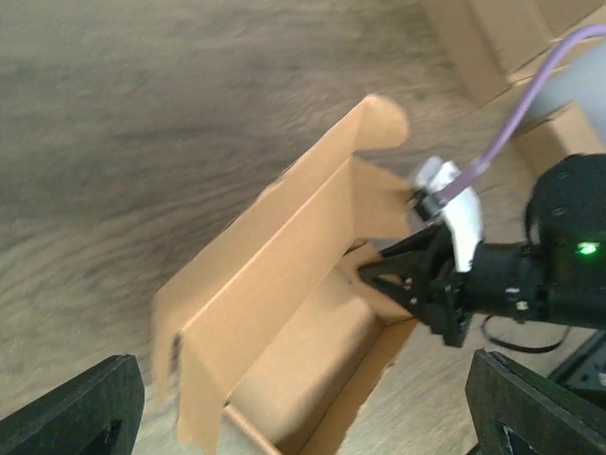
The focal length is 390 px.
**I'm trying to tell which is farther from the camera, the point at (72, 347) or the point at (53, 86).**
The point at (53, 86)

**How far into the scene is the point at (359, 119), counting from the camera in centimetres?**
24.9 centimetres

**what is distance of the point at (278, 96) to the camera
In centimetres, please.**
42.4 centimetres

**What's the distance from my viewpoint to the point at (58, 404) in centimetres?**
6.7 centimetres

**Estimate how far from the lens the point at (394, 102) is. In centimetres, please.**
50.6 centimetres

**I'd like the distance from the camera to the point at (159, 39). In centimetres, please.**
38.0 centimetres

